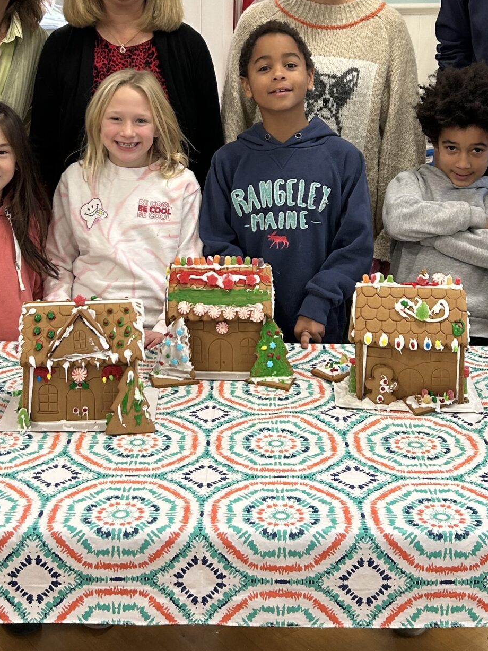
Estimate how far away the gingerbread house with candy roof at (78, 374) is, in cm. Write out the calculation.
Edge pixels: (80, 297), (80, 427)
Physical span ≈ 19.0 cm
Span in the image = 427 - 297 = 130 px
Focal length ≈ 980 px
Distance = focal length × physical span / span in the image = 980 × 19.0 / 130 = 143.2 cm
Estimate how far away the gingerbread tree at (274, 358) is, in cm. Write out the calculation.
Edge pixels: (273, 320), (258, 386)
Physical span ≈ 11.1 cm
Span in the image = √((273 - 258)² + (386 - 320)²) = 68 px
Distance = focal length × physical span / span in the image = 980 × 11.1 / 68 = 160.0 cm
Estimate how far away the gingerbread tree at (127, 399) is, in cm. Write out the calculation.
Edge pixels: (135, 363), (135, 433)
Physical span ≈ 10.2 cm
Span in the image = 433 - 363 = 70 px
Distance = focal length × physical span / span in the image = 980 × 10.2 / 70 = 142.8 cm
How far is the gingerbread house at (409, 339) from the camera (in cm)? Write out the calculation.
Edge pixels: (389, 276), (389, 403)
Physical span ≈ 19.4 cm
Span in the image = 403 - 276 = 127 px
Distance = focal length × physical span / span in the image = 980 × 19.4 / 127 = 149.7 cm
